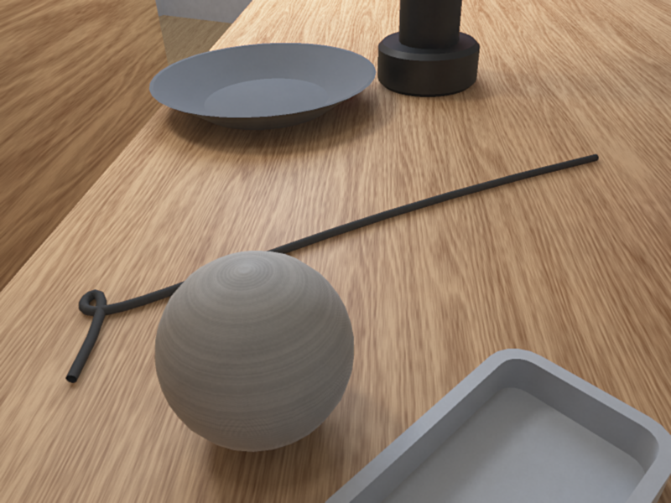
how far away is the plate at (262, 84) from the camera in this shot
Measure in centimetres. Tell me briefly.
Looks like 50.7 cm.
Need the closer of the ball at (254, 350) and pixel (292, 258) to the camera. Tell me briefly.
Going with the ball at (254, 350).
What's the depth of pixel (597, 479) in this frame, in centimetres? Tell me briefly.
Roughly 18.8 cm from the viewpoint.
what is distance of pixel (163, 414) to the camera
Measure in centimetres. Tell me briefly.
Somewhere near 21.9 cm.
Guess how far pixel (501, 327) is from the lens. Measure in centimetres. Tell me briefly.
Around 25.1 cm.
Next, the distance between the ball at (254, 350) and pixel (163, 414). Measure in centimetres. Tell me briefly.
roughly 7.5 cm
distance from camera to pixel (542, 432), in centimetres? Tell me briefly.
Approximately 20.3 cm.
